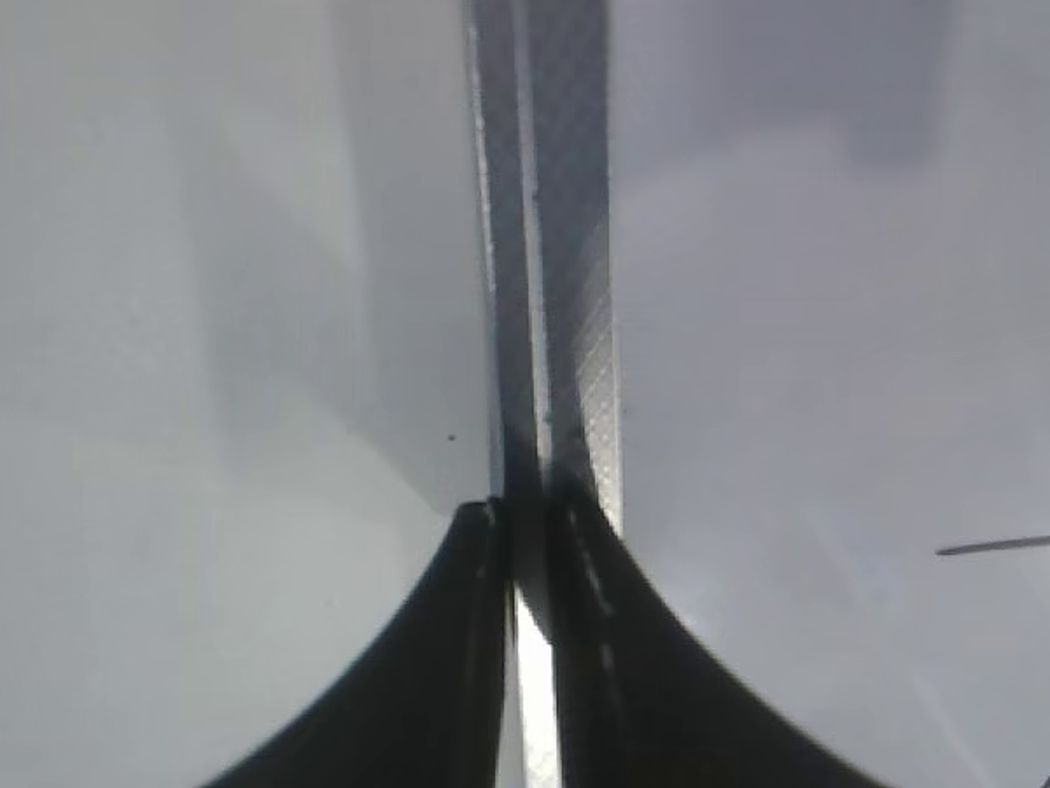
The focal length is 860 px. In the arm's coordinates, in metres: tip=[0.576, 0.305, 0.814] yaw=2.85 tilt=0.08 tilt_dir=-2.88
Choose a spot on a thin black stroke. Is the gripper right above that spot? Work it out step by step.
Thin black stroke: pixel (1049, 538)
Going straight down, the gripper lands at: (520, 502)
Gap right in the picture: about 0.094 m
Gap up in the picture: about -0.009 m
Picture right, in the arm's axes = (cos(yaw), sin(yaw)) = (cos(2.85), sin(2.85)) = (-0.958, 0.287)
Picture up, in the arm's axes = (-sin(yaw), cos(yaw)) = (-0.287, -0.958)
Move = gap right * picture right + gap up * picture up = 0.094 * (-0.958, 0.287) + (-0.009) * (-0.287, -0.958) = (-0.087, 0.036) m
New position = tip + move = (0.576, 0.305) + (-0.087, 0.036) = (0.489, 0.341) m
Length of the move = sqrt((-0.087)^2 + 0.036^2) = 0.094 m
Lined up (within 0.02 m)? 0.094 >= 0.02, so no
